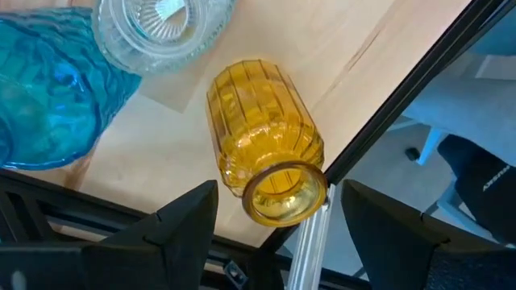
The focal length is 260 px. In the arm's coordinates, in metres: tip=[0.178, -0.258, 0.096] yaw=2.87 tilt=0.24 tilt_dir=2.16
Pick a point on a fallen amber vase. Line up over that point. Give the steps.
Fallen amber vase: at (262, 149)
Going straight down, the gripper lands at: (279, 182)
Gap right in the image: about -0.007 m
Gap up in the image: about 0.014 m
Image right, in the arm's axes = (cos(yaw), sin(yaw)) = (cos(2.87), sin(2.87)) = (-0.963, 0.268)
Image up, in the arm's axes = (-sin(yaw), cos(yaw)) = (-0.268, -0.963)
Move = gap right * image right + gap up * image up = -0.007 * (-0.963, 0.268) + 0.014 * (-0.268, -0.963) = (0.003, -0.015) m
New position = tip + move = (0.178, -0.258) + (0.003, -0.015) = (0.181, -0.273) m
Length of the move = sqrt(0.003^2 + (-0.015)^2) = 0.015 m
Lined up already (within 0.02 m)? 0.015 < 0.02, so yes
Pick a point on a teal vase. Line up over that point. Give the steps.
Teal vase: at (44, 96)
Going straight down, the gripper lands at: (279, 182)
Gap right in the image: about -0.088 m
Gap up in the image: about 0.041 m
Image right, in the arm's axes = (cos(yaw), sin(yaw)) = (cos(2.87), sin(2.87)) = (-0.963, 0.268)
Image up, in the arm's axes = (-sin(yaw), cos(yaw)) = (-0.268, -0.963)
Move = gap right * image right + gap up * image up = -0.088 * (-0.963, 0.268) + 0.041 * (-0.268, -0.963) = (0.074, -0.063) m
New position = tip + move = (0.178, -0.258) + (0.074, -0.063) = (0.252, -0.321) m
Length of the move = sqrt(0.074^2 + (-0.063)^2) = 0.097 m
Lined up already (within 0.02 m)? 0.097 >= 0.02, so no
